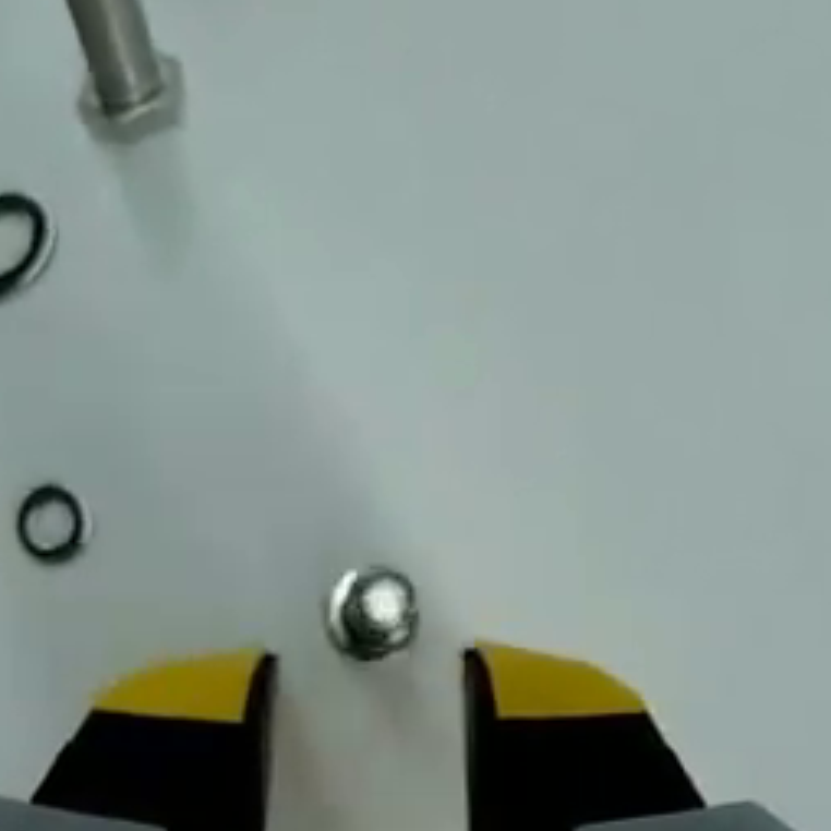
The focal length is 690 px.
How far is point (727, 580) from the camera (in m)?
0.142
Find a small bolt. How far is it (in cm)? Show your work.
Pixel: (374, 610)
Opposite edges: (328, 613), (417, 613)
Apparent span = 417 − 328 = 89 px
Real span ≈ 1.9 cm
Depth = focal length × real span / apparent span = 690 × 1.9 / 89 = 14.7 cm
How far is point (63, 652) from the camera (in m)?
0.137
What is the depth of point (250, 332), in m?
0.170
